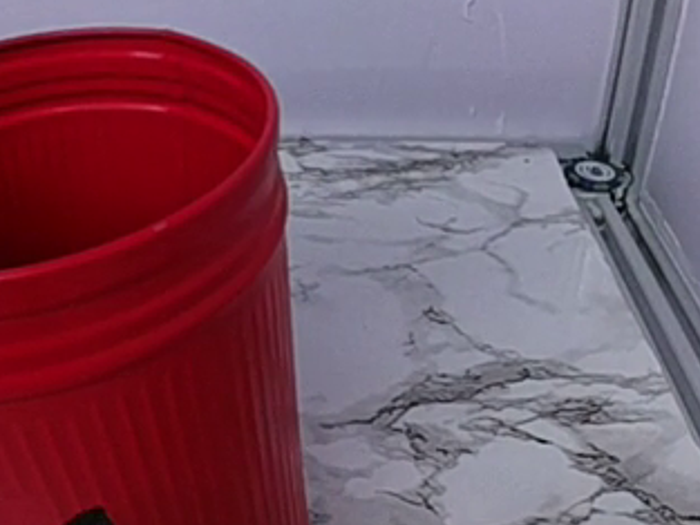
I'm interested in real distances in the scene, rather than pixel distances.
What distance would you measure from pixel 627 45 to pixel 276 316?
383mm

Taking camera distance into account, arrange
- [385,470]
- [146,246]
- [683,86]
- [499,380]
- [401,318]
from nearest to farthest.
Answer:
[146,246], [385,470], [499,380], [401,318], [683,86]

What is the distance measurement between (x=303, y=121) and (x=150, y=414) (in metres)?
0.387

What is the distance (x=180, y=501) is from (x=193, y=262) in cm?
5.3

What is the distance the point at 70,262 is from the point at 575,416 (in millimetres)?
226

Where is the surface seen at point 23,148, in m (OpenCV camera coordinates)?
(-0.077, -0.025, 0.169)

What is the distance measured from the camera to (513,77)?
48.3cm

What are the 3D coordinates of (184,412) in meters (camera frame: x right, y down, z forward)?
(-0.030, 0.027, 0.135)

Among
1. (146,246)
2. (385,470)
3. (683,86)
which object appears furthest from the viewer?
(683,86)

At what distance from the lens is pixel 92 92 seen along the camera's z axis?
0.553ft

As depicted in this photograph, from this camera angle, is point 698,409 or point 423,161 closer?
point 698,409

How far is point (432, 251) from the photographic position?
0.375m

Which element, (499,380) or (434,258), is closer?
(499,380)

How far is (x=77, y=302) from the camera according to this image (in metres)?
0.112

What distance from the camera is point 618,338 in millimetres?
322

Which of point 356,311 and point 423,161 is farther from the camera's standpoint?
point 423,161

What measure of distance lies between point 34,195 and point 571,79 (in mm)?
395

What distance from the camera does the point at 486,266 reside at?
1.204 feet

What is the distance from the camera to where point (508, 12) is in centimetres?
45.7

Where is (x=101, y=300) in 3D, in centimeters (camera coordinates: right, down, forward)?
(-3.8, 0.6, 11.5)

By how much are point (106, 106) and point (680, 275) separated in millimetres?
360

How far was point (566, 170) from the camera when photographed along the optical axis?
478 mm

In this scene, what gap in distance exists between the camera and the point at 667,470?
26.1 cm
